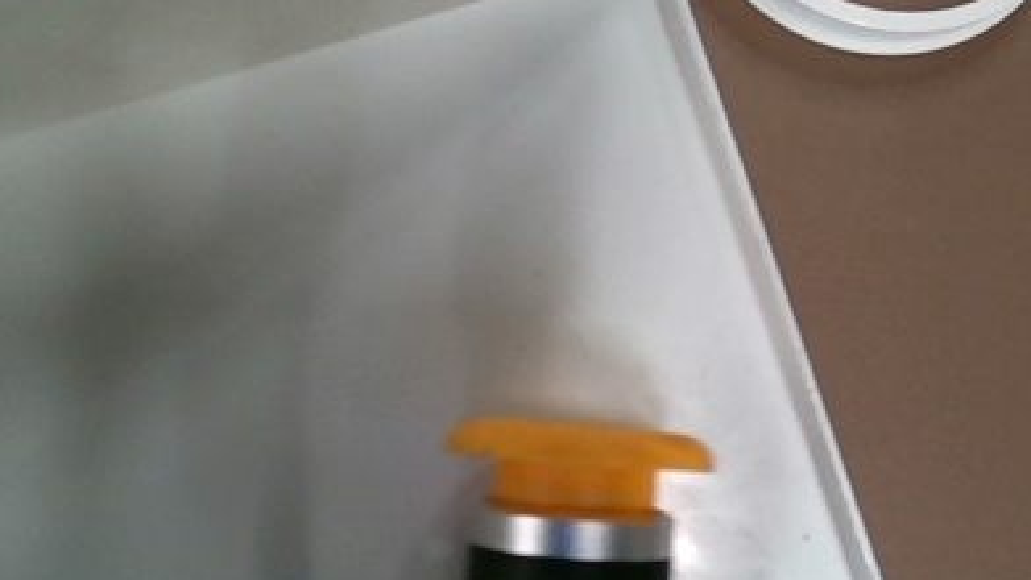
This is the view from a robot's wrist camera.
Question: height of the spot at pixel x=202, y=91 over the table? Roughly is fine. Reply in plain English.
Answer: It's 205 mm up.

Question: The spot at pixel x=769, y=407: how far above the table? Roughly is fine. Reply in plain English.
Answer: Its height is 204 mm.

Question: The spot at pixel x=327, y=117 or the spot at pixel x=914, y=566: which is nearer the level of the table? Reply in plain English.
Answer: The spot at pixel x=914, y=566 is lower.

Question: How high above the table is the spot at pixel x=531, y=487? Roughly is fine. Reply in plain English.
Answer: Its height is 222 mm.

